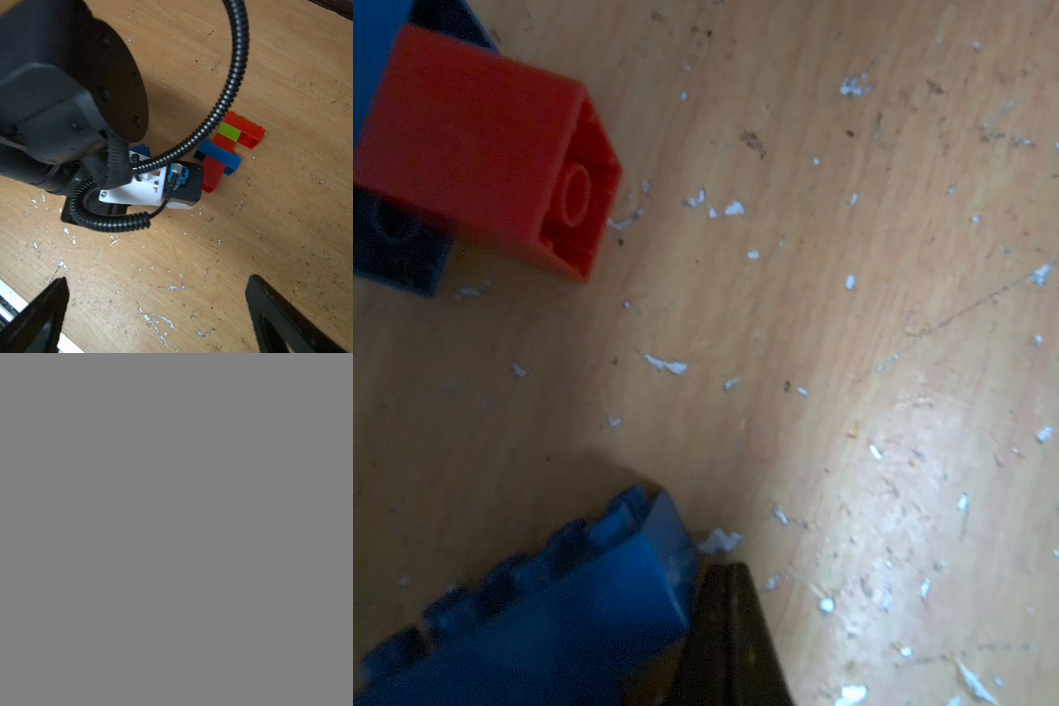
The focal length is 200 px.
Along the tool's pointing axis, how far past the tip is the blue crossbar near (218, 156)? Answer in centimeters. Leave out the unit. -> 20.3
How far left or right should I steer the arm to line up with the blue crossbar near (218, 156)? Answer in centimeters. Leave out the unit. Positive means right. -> +9.3
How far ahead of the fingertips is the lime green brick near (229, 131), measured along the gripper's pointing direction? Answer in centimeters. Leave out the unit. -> 22.8
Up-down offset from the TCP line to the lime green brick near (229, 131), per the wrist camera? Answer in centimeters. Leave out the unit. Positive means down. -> -1.0
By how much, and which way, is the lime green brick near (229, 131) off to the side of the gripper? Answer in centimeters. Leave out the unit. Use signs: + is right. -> +11.1
